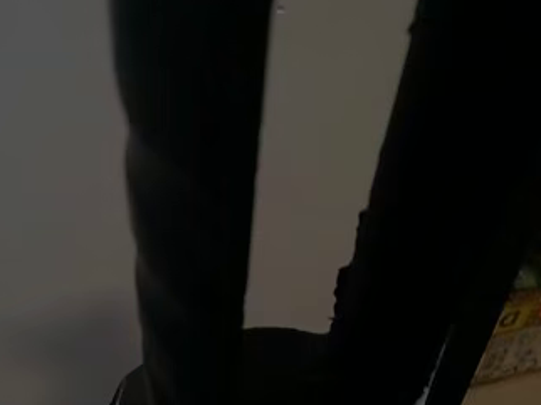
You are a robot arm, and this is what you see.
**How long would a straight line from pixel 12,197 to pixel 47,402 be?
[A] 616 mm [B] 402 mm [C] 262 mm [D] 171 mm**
D

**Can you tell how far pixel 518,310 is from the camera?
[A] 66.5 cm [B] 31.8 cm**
A

